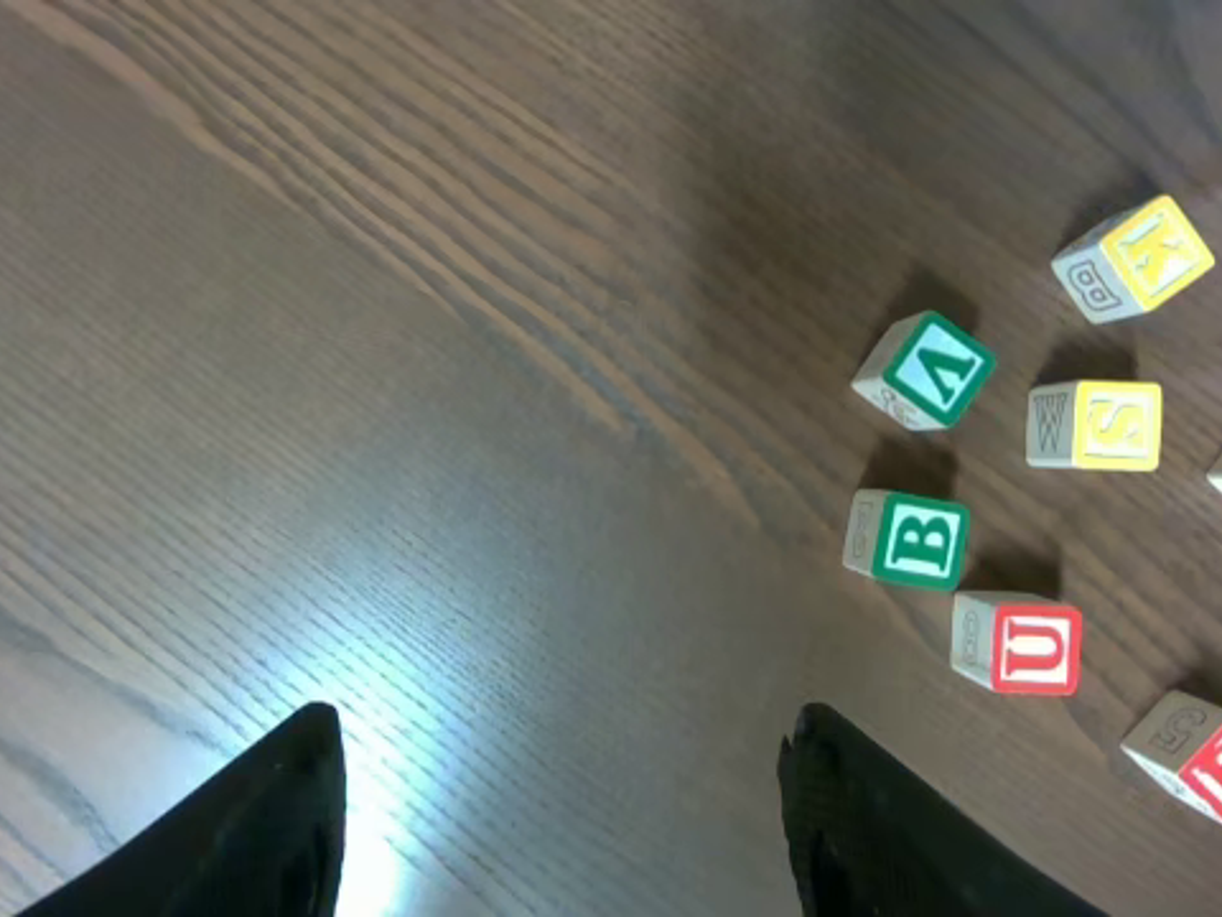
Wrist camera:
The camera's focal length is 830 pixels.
Query: Give your best guess for how wide the yellow block at (x=1159, y=255) is. [centimetres] Tell me briefly.
Result: The yellow block at (x=1159, y=255): about 2.9 cm.
Query: what is distance of the yellow block at (x=1159, y=255) to the camera
[centimetres] Answer in a sentence.
Result: The depth is 28.1 cm.
